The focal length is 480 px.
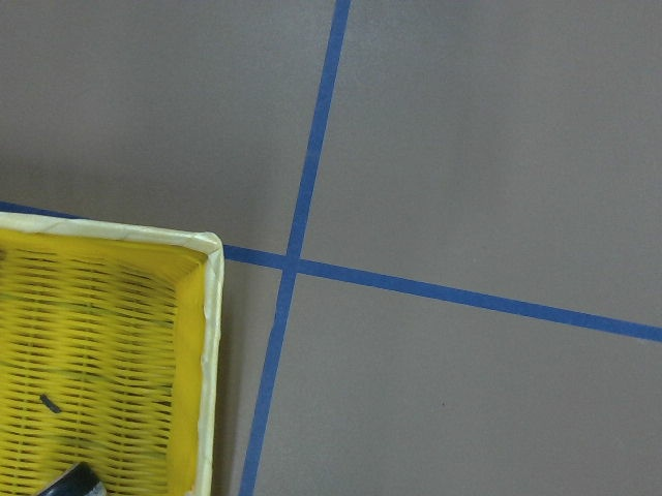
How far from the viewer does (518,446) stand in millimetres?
342

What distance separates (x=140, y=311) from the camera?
0.319m

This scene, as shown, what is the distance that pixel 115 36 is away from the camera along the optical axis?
13.08 inches

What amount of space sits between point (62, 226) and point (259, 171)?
130 millimetres

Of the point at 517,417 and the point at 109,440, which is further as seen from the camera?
the point at 517,417

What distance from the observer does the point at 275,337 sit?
334 mm

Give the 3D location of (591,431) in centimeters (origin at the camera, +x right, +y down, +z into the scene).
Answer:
(18.8, 13.4, 34.4)

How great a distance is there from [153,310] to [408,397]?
186 mm

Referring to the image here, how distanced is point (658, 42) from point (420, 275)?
9.67 inches

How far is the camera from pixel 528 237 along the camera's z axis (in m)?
0.343

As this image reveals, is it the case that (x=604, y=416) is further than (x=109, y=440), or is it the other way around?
(x=604, y=416)

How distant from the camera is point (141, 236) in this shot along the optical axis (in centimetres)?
25.6

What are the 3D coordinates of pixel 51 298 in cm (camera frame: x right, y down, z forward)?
(-18.7, 3.5, 31.8)

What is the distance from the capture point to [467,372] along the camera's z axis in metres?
0.340

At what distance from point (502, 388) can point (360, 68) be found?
250mm

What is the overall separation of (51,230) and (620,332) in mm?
378

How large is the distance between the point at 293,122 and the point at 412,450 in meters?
0.247

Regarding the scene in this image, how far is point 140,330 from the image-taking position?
1.042 feet

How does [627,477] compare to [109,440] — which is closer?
[109,440]

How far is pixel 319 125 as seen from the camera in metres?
0.337

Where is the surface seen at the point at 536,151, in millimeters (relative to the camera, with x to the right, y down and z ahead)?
(148, -69, 344)
